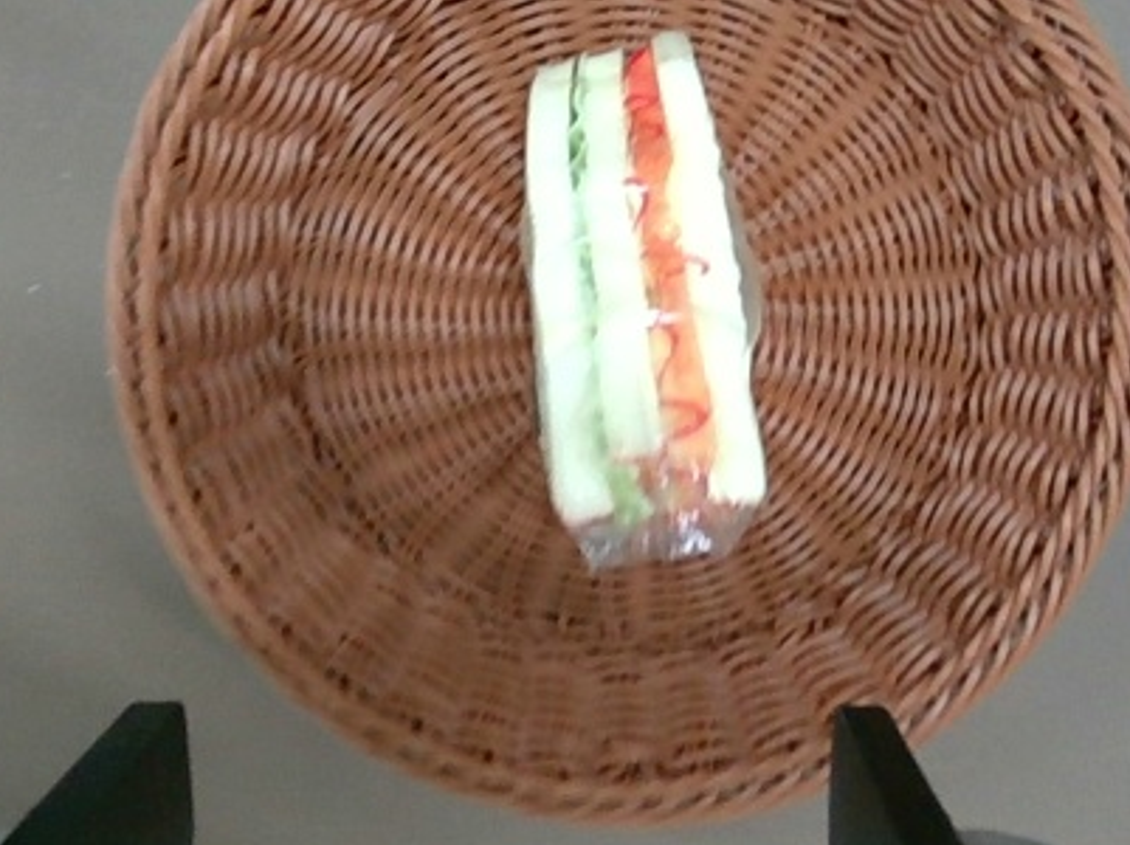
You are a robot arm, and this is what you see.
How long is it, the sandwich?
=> 13.4 cm
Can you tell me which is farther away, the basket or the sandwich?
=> the basket
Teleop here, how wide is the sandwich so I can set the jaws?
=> 5.2 cm
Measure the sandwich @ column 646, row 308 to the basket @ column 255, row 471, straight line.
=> 14.0 cm
